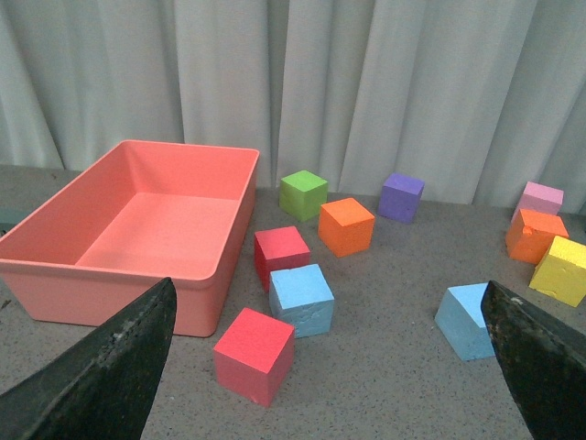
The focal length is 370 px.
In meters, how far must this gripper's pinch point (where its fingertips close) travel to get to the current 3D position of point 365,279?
0.436

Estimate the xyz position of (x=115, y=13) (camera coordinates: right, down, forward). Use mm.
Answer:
(-281, -336, 574)

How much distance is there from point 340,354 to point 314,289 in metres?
0.079

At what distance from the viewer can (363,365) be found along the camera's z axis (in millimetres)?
404

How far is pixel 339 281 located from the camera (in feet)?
1.690

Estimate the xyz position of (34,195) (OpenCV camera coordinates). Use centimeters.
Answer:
(-47.5, -5.5, 66.5)

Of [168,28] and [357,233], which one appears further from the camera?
[168,28]

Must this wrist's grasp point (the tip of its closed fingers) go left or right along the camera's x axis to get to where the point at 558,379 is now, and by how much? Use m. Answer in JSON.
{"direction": "right", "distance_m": 0.044}

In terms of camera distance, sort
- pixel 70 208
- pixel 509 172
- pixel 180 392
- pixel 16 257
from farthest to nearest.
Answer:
pixel 509 172 → pixel 70 208 → pixel 16 257 → pixel 180 392

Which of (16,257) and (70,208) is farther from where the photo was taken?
(70,208)

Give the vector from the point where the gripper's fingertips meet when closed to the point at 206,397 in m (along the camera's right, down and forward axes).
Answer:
(-0.096, 0.153, 0.261)

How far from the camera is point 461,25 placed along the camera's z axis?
1.805ft

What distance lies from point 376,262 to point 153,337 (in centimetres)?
49.8

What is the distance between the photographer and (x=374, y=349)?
1.387 feet

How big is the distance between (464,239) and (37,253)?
0.624 m

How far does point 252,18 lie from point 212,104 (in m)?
0.156

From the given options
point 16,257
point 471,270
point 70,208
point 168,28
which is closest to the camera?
point 16,257

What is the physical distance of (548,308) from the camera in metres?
0.492

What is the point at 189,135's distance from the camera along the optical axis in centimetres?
68.7

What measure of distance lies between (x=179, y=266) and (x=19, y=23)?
1.685 feet

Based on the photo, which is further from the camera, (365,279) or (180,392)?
(365,279)

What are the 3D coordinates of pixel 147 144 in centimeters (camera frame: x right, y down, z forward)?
(-24.9, -13.9, 62.6)

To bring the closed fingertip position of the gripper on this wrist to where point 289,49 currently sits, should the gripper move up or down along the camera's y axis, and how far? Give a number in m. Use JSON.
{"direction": "up", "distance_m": 0.296}

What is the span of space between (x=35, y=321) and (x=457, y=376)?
1.604ft

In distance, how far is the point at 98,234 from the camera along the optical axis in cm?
56.3

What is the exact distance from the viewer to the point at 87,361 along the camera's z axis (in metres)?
0.067

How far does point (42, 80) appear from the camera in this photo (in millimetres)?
671
